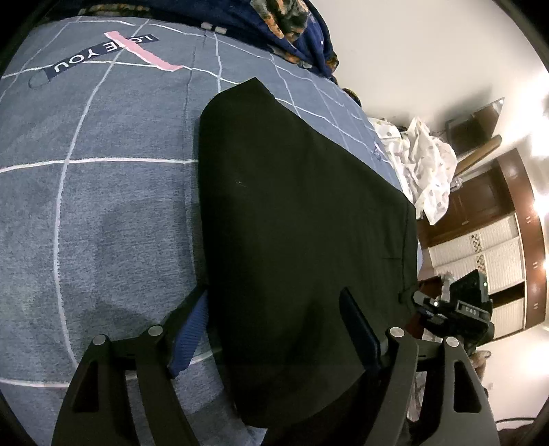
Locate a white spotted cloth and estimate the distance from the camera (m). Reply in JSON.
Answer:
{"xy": [425, 164], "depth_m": 0.835}

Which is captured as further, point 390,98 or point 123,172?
point 390,98

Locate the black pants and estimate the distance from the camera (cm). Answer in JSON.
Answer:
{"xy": [298, 219], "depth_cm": 14.6}

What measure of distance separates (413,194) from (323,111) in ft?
2.599

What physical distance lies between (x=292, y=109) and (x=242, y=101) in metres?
0.152

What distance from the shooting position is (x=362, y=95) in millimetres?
719

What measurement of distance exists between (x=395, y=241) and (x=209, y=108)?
252mm

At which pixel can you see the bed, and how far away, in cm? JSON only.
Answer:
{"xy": [102, 191], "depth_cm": 9.2}

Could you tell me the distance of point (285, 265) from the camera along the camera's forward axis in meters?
0.127

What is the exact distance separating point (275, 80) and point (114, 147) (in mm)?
264

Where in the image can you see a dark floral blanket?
(294, 24)

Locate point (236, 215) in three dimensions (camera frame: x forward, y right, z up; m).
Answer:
(0.114, -0.021, 0.009)

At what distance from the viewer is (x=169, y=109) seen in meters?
0.136

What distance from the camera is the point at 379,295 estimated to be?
210mm

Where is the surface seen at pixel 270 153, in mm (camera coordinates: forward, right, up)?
(143, -4, 56)

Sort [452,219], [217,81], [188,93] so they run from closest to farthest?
[188,93] < [217,81] < [452,219]

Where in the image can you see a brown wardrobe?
[494,213]

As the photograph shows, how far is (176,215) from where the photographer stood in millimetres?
121

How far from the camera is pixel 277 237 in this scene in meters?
0.129

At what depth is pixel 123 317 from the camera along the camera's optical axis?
0.082m

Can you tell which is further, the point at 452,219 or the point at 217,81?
the point at 452,219

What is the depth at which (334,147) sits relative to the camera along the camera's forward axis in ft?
0.655
